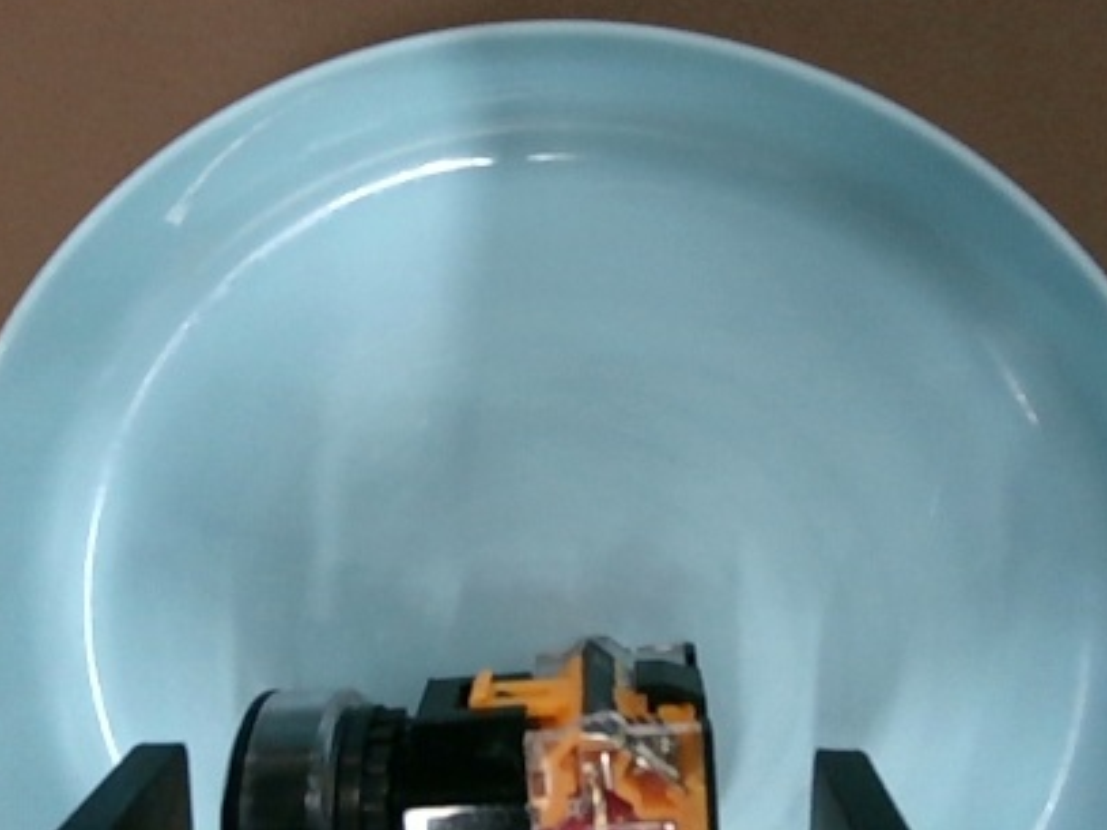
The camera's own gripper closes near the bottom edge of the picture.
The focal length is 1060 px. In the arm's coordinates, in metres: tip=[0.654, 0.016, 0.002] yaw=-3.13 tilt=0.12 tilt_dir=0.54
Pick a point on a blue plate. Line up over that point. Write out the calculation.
Blue plate: at (499, 344)
Where the gripper would land: (500, 807)
Gap right in the picture ~ 0.002 m
Gap up in the picture ~ 0.072 m
Picture right, in the arm's axes = (cos(yaw), sin(yaw)) = (cos(-3.13), sin(-3.13)) = (-1.000, -0.012)
Picture up, in the arm's axes = (-sin(yaw), cos(yaw)) = (0.012, -1.000)
Move = gap right * picture right + gap up * picture up = 0.002 * (-1.000, -0.012) + 0.072 * (0.012, -1.000) = (-0.001, -0.072) m
Target = tip + move = (0.654, 0.016) + (-0.001, -0.072) = (0.653, -0.056) m
Distance to move = sqrt((-0.001)**2 + (-0.072)**2) = 0.072 m
Lined up before the move (within 0.02 m)? 0.072 >= 0.02, so no
